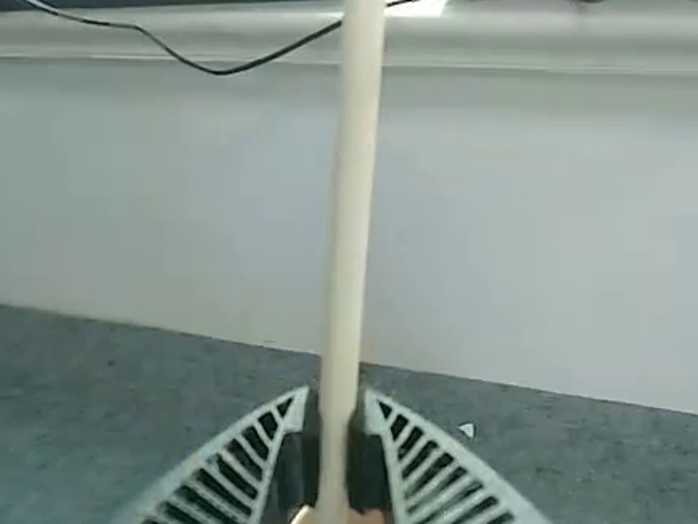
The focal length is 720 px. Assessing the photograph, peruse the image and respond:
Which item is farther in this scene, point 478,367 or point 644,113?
point 478,367

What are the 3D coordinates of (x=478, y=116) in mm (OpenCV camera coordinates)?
(70, -79, 391)

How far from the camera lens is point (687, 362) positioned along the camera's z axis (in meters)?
0.437

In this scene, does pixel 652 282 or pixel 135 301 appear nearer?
pixel 652 282

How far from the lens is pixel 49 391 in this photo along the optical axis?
573 mm

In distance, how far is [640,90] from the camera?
35.0 cm

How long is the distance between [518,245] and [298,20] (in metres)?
0.181

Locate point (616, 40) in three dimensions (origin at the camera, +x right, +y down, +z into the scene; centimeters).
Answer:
(12.0, -9.9, 32.2)

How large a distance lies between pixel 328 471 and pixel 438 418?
378 mm

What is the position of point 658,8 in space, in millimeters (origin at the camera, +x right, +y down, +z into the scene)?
(136, -112, 315)

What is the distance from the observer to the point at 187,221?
523 millimetres

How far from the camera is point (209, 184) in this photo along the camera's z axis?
49.4 cm

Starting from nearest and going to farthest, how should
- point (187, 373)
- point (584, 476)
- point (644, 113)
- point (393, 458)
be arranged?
point (393, 458), point (644, 113), point (584, 476), point (187, 373)

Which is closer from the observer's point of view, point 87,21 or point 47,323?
point 87,21

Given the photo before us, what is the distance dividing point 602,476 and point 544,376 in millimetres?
78

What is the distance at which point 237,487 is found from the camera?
10.4 centimetres

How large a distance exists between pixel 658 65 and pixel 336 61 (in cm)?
16.1

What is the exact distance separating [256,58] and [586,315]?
0.819 ft

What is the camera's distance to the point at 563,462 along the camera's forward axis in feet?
1.462

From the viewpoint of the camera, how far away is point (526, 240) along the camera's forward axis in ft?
1.407

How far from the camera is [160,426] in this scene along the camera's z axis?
52.3cm

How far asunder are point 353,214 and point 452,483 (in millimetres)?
43

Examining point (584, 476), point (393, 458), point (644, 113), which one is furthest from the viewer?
point (584, 476)
